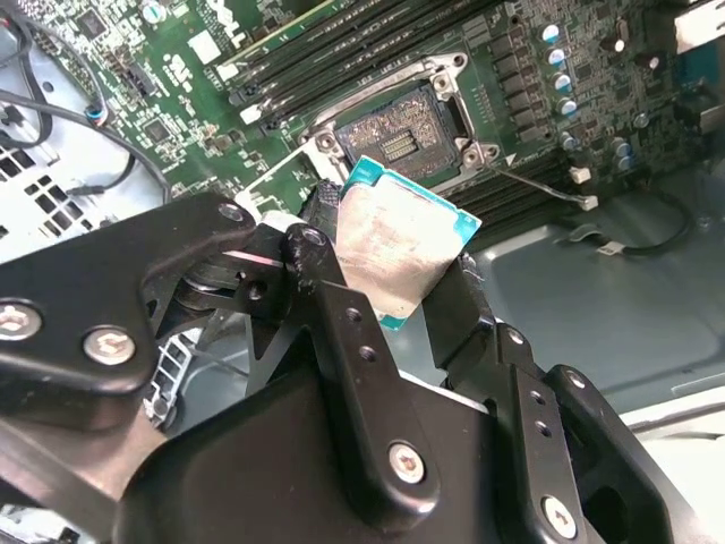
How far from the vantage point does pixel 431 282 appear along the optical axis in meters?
0.151

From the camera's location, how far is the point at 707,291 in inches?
8.09

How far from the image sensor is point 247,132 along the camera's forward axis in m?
0.260

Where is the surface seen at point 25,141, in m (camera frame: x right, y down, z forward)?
(-0.207, -0.080, 0.275)

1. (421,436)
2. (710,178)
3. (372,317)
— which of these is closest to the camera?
(421,436)

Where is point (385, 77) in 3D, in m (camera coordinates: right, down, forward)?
(0.014, -0.103, 0.240)

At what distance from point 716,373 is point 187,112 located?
28.3 centimetres

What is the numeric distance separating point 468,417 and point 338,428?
3.2 cm

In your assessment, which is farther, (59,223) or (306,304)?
(59,223)

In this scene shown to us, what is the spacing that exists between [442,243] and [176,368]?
250mm

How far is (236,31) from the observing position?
0.753ft

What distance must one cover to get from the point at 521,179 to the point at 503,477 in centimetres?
22.4

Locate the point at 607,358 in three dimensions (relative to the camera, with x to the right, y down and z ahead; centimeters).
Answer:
(11.5, 4.1, 20.7)

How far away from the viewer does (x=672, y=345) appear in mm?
196

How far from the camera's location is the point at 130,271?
7.3 cm

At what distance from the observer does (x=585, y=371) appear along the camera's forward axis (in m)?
0.207

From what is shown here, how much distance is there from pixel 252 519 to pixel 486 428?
51mm

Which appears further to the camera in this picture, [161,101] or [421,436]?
[161,101]

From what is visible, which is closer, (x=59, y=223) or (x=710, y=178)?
(x=710, y=178)

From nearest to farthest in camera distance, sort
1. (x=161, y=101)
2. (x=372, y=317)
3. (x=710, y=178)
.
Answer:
(x=372, y=317) → (x=710, y=178) → (x=161, y=101)

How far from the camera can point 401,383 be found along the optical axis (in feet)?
0.252

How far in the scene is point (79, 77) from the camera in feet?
0.797

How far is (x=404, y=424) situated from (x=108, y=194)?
0.968 feet
